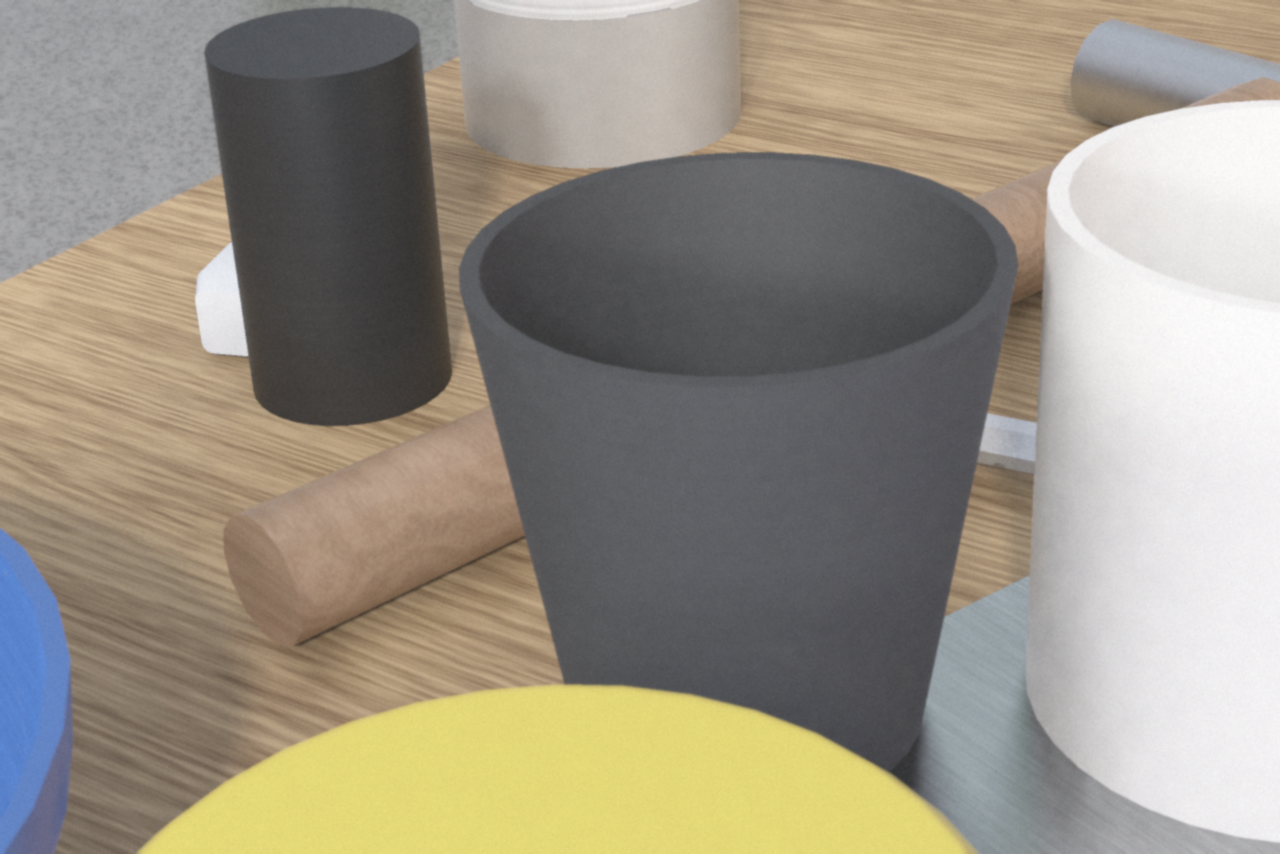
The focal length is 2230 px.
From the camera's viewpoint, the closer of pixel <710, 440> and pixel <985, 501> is pixel <710, 440>.
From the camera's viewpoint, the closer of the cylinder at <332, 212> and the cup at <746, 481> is the cup.
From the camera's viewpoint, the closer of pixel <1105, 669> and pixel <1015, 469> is pixel <1105, 669>.
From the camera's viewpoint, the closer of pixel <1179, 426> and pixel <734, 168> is pixel <1179, 426>.
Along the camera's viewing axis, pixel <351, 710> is 38 cm out.
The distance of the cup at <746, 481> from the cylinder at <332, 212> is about 16 cm.
